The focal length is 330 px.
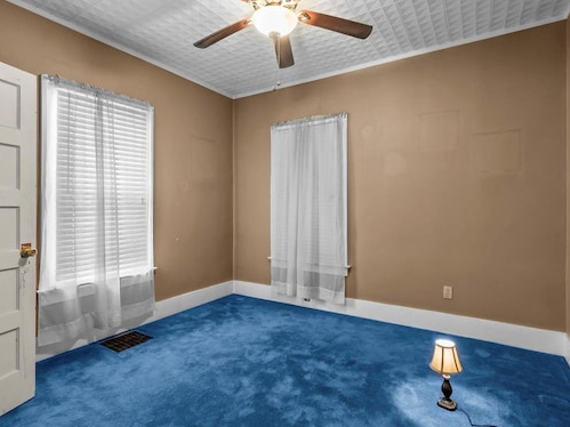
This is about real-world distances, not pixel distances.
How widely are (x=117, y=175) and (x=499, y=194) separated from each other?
11.9 ft

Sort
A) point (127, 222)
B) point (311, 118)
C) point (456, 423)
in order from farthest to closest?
point (311, 118)
point (127, 222)
point (456, 423)

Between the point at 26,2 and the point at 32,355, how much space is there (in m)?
2.63

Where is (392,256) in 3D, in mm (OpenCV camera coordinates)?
(1164, 461, 3568)

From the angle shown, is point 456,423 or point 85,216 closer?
point 456,423

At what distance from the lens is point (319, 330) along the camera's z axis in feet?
11.1

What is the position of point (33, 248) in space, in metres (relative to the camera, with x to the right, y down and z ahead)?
(-1.67, 0.23, 2.17)

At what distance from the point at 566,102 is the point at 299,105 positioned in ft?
8.63

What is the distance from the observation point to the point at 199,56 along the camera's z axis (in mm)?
3423

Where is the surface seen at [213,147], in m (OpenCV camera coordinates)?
(-0.96, -0.88, 4.33)

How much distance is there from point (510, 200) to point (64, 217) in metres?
3.92

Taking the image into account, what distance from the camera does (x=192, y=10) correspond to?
2.61 metres

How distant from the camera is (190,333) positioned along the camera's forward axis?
3.27 m

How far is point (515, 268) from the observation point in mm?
2967

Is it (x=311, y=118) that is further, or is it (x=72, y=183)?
(x=311, y=118)

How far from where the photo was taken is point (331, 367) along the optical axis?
263 centimetres

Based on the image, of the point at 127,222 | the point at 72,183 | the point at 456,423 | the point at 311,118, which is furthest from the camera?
the point at 311,118

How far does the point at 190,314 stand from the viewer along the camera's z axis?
3.83 m

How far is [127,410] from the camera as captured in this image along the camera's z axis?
2.08m

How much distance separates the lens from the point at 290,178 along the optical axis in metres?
4.12

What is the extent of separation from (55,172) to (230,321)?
86.6 inches

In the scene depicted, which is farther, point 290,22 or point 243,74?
point 243,74

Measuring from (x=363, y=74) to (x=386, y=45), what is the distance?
19.4 inches
